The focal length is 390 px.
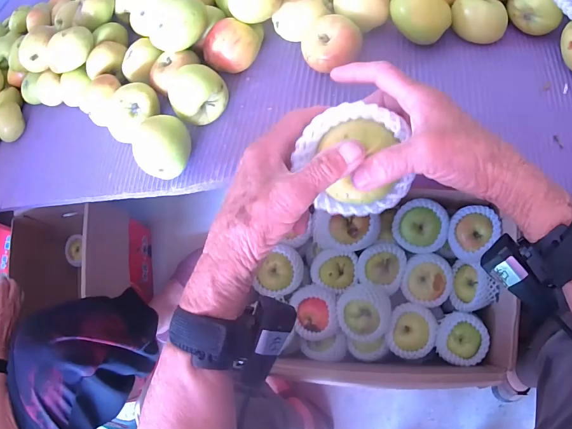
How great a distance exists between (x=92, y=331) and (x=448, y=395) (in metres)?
0.623

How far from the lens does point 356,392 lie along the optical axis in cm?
67.6

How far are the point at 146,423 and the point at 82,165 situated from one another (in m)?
0.349

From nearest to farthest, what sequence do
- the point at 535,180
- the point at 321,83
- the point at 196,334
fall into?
the point at 535,180
the point at 196,334
the point at 321,83

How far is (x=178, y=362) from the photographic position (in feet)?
0.794

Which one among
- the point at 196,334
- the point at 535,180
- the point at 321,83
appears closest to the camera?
the point at 535,180

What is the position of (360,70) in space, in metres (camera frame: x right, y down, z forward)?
(0.049, -0.105, 0.266)

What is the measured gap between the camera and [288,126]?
0.909 ft

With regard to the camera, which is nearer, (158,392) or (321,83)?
(158,392)

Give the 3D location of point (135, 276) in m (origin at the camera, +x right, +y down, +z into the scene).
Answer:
(-0.324, 0.120, 0.779)

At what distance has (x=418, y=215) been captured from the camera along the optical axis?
559 mm

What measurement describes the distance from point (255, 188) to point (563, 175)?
0.286 meters

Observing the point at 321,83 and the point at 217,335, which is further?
the point at 321,83

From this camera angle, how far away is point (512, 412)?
22.75 inches

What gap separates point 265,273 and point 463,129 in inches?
17.13

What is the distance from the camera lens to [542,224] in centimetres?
20.5

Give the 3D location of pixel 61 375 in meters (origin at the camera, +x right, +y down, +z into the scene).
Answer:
(-0.301, 0.189, 0.413)

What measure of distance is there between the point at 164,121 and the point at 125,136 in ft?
0.171

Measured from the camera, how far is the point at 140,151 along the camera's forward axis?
1.211ft

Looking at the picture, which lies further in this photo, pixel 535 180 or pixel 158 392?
pixel 158 392

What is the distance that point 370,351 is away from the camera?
23.15 inches

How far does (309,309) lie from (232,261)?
14.21 inches

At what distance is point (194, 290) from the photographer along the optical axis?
248mm
